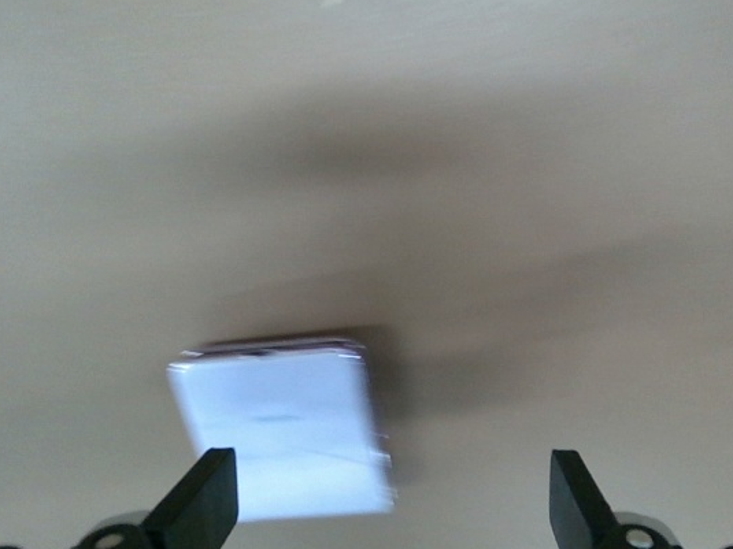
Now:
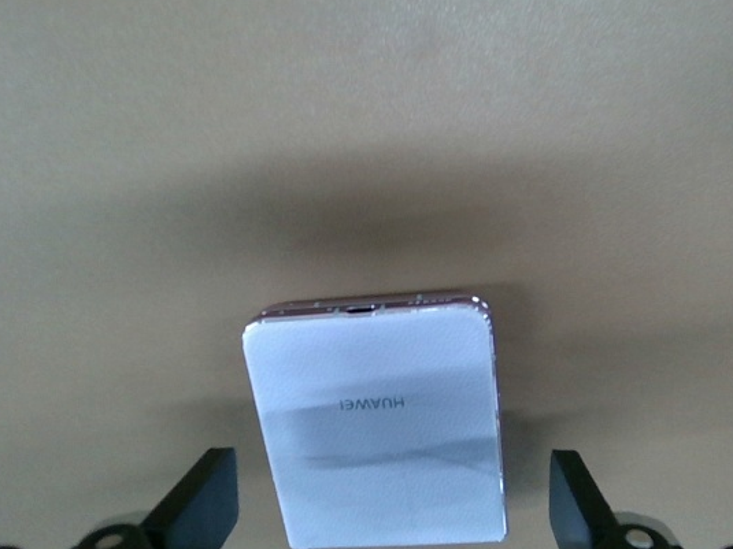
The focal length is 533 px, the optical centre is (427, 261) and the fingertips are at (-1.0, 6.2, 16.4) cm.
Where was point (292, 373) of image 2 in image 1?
[213, 398]
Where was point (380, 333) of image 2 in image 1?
[275, 370]
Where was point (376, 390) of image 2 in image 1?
[275, 410]
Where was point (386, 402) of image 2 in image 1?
[283, 417]
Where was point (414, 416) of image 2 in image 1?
[304, 427]
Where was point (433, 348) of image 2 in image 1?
[313, 380]
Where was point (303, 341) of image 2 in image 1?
[220, 377]
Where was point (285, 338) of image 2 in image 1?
[206, 375]
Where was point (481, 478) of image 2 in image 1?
[359, 467]
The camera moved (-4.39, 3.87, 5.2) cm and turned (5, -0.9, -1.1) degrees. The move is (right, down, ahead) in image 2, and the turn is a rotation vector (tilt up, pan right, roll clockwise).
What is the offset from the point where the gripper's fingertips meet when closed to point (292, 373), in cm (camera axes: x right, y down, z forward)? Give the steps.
In image 1: (213, 398)
Lens distortion: small
Without the rotation = (213, 398) rotated by (-5, 0.9, 1.1) degrees = (214, 444)
Shift in x = 214 - 292 = -78 px
Pixels from centre = 214 - 427 = -213 px
Depth = (focal length * move right - pixels from centre * move ahead) / shift = (533 * (-4.39) - (-213) * 5.2) / (-78) = (-2339.87 - (-1107.6)) / (-78) = -1232.27 / (-78) = 15.8 cm
Right of the camera = (x - centre x) * depth / focal length = (292 - 427) * 15.8 / 533 = -4.0 cm
Down from the camera = (y - centre y) * depth / focal length = (373 - 261) * 15.8 / 533 = 3.3 cm
Offset = (right, down, depth) - fingertips = (-4.0, 3.3, 15.8) - (-1.0, 6.2, 16.4) = (-3.0, -2.9, -0.6) cm
Between the fingers? no
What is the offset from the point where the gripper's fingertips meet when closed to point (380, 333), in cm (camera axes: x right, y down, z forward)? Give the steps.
In image 1: (275, 370)
Lens distortion: small
Without the rotation = (275, 370) rotated by (-5, 0.9, 1.1) degrees = (278, 416)
Shift in x = 278 - 380 = -102 px
Pixels from centre = 278 - 427 = -149 px
Depth = (focal length * move right - pixels from centre * move ahead) / shift = (533 * (-4.39) - (-149) * 5.2) / (-102) = (-2339.87 - (-774.8)) / (-102) = -1565.07 / (-102) = 15.3 cm
Right of the camera = (x - centre x) * depth / focal length = (380 - 427) * 15.3 / 533 = -1.3 cm
Down from the camera = (y - centre y) * depth / focal length = (333 - 261) * 15.3 / 533 = 2.1 cm
Offset = (right, down, depth) - fingertips = (-1.3, 2.1, 15.3) - (-1.0, 6.2, 16.4) = (-0.3, -4.1, -1.1) cm
Between the fingers? no
